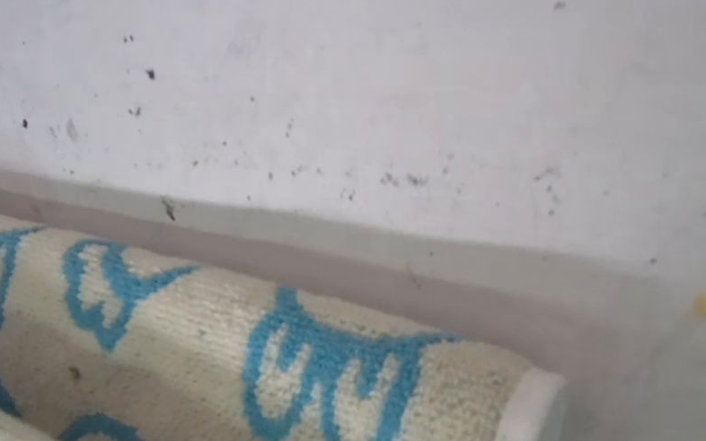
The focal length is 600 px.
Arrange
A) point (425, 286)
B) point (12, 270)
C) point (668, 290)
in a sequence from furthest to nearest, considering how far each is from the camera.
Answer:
point (12, 270)
point (425, 286)
point (668, 290)

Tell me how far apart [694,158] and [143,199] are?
13.0 centimetres

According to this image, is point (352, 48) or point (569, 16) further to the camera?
point (352, 48)

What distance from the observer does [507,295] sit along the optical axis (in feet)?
0.392

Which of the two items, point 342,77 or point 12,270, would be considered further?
point 12,270

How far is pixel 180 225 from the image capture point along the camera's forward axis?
0.161 m

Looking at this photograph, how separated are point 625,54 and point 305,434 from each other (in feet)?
0.282

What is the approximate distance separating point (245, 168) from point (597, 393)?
0.093m

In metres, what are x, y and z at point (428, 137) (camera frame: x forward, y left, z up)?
(0.128, -0.016, 0.014)

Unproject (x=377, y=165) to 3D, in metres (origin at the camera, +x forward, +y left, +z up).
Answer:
(0.134, -0.006, 0.009)

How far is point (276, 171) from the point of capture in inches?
5.77

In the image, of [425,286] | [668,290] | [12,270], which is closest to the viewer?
[668,290]

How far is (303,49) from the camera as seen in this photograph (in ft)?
0.468

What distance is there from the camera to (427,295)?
128 mm

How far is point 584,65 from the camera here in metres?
0.114

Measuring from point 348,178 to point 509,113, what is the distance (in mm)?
37

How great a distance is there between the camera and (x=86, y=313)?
147 millimetres

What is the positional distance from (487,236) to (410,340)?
0.088 ft

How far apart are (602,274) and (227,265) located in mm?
89

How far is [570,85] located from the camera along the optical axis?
4.51 inches

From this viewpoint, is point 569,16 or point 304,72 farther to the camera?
point 304,72

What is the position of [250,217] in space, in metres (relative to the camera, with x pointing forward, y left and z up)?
(0.150, 0.024, -0.001)

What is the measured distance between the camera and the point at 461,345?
0.109 metres
